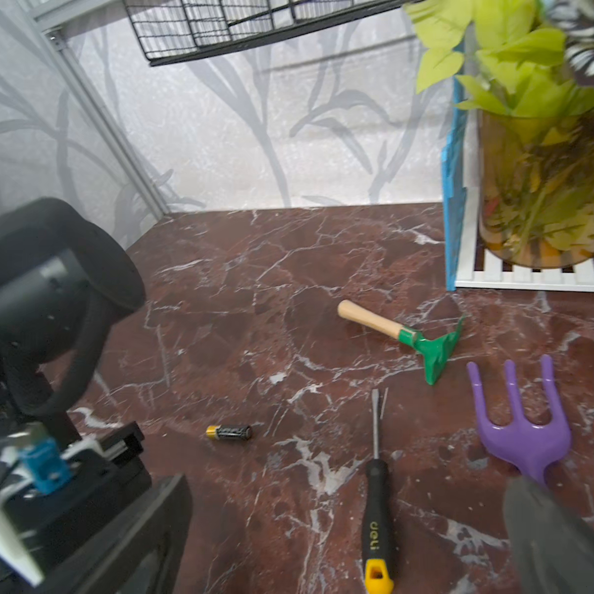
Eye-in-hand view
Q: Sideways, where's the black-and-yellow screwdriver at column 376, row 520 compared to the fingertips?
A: 2.4 cm to the right
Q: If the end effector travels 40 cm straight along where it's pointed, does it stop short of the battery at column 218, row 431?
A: no
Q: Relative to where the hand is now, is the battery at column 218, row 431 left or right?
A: left
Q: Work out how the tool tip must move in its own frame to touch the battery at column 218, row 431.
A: 13.7 cm to the left, 19.1 cm down and 19.8 cm forward
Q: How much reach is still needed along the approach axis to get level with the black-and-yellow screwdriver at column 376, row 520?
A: approx. 9.7 cm
